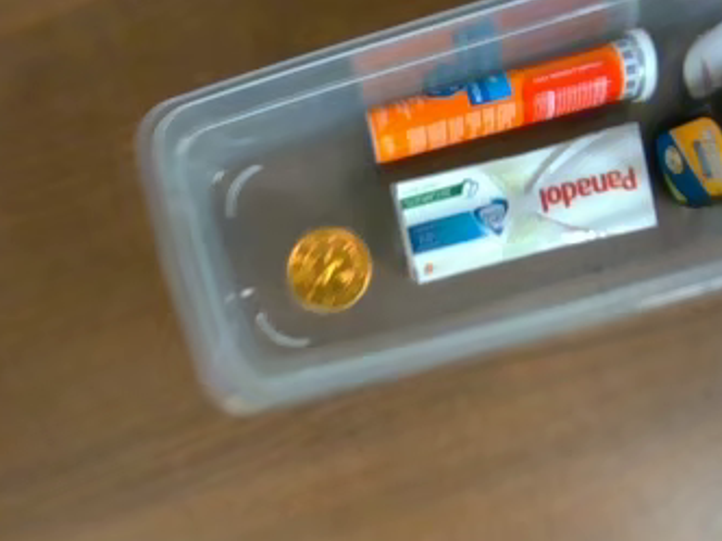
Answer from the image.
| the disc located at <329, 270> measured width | 4.1 centimeters. |
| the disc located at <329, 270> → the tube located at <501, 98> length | 12.1 centimeters. |
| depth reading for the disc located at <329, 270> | 33.4 centimeters. |
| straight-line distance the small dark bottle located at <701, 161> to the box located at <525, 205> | 7.9 centimeters. |
